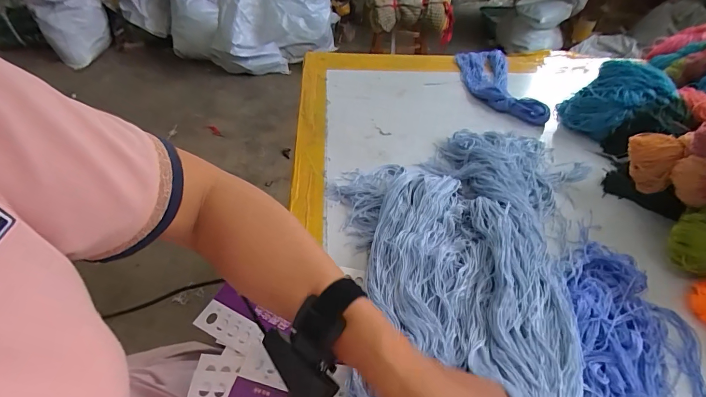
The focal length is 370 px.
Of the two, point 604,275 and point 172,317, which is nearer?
point 604,275

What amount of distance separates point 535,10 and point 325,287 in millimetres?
2460

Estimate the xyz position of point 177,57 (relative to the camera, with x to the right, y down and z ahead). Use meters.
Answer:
(-1.054, -0.848, 2.232)

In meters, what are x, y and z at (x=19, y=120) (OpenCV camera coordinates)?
(-0.169, -0.040, 0.187)

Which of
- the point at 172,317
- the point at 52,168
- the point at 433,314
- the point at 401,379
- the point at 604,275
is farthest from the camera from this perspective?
the point at 172,317

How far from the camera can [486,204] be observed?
45.6cm

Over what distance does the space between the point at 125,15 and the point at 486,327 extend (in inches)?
100.99

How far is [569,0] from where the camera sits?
2168 mm

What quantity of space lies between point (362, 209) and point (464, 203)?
131 millimetres

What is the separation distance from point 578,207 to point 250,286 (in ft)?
1.488

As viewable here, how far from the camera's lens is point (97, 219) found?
22.3 centimetres

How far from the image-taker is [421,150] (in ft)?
1.967

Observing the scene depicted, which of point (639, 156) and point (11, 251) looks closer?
point (11, 251)

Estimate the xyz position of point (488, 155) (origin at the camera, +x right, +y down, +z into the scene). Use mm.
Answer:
(197, -62, 536)

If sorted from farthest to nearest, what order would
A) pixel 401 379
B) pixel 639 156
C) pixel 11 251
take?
pixel 639 156
pixel 401 379
pixel 11 251

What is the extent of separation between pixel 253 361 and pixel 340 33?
2.315 m

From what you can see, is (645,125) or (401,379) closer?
(401,379)

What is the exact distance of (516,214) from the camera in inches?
17.24

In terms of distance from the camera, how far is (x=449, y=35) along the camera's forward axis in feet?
5.856

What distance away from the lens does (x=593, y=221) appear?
49.9cm

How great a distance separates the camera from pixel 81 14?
2.164 m

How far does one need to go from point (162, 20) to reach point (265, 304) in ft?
8.124

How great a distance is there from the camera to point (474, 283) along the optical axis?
37.8 cm
